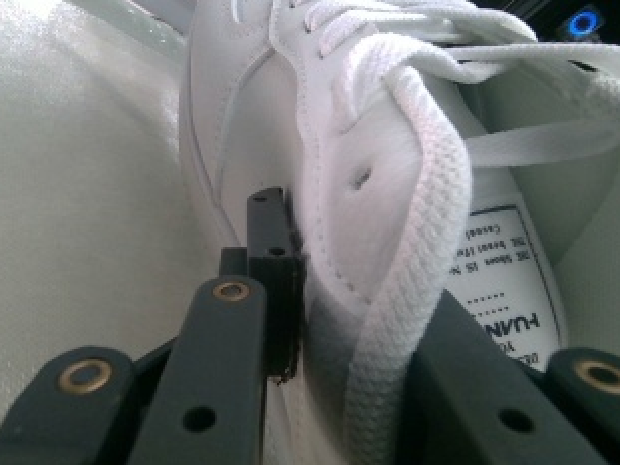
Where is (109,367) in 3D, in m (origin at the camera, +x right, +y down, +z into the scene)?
(-0.029, 0.020, 0.061)

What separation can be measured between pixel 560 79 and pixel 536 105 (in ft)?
0.04

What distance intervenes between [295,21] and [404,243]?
0.09m

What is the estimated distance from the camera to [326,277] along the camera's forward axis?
82mm

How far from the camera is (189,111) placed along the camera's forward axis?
6.30 inches

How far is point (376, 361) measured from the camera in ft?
0.23

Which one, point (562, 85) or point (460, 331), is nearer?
point (460, 331)

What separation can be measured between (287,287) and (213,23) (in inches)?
4.60

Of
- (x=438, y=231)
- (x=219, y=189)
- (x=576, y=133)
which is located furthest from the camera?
(x=219, y=189)

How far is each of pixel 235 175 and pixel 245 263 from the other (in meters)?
0.05

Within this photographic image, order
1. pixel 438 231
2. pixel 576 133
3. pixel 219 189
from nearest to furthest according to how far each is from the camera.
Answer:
pixel 438 231
pixel 576 133
pixel 219 189

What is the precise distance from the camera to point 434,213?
0.07m

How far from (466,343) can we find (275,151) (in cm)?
7.3

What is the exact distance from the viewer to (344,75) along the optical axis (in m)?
0.10

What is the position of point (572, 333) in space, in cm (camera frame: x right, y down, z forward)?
(8.0, 3.1, 14.0)

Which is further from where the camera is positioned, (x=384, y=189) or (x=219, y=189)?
(x=219, y=189)

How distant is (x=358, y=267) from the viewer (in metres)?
0.08

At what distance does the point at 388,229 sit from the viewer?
7.6cm

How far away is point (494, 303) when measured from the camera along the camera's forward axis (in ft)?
0.45

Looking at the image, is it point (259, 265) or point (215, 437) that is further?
point (259, 265)

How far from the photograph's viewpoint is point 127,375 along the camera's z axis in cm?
6.0

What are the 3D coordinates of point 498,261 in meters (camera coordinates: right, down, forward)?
(0.058, 0.009, 0.141)

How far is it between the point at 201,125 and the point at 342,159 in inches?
3.11
